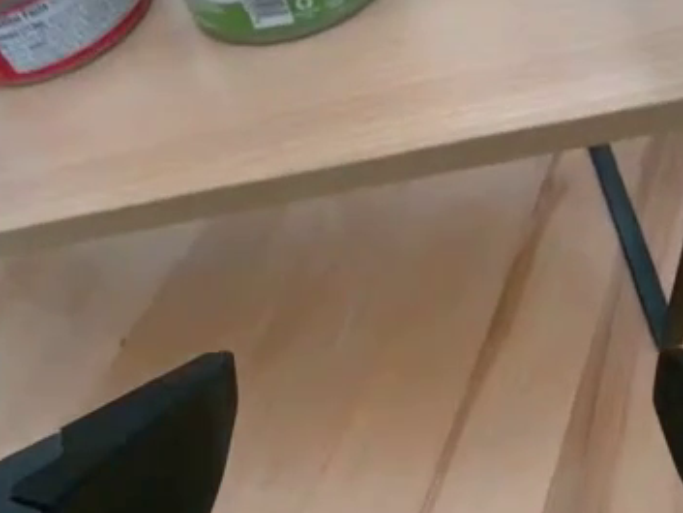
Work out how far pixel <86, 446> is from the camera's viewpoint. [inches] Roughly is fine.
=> 3 inches
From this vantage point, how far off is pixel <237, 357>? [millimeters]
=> 335 millimeters
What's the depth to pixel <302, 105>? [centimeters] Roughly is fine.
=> 21 centimeters
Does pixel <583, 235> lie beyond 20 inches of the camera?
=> No
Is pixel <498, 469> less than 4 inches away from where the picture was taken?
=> No
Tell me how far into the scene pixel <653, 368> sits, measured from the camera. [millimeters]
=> 275 millimeters
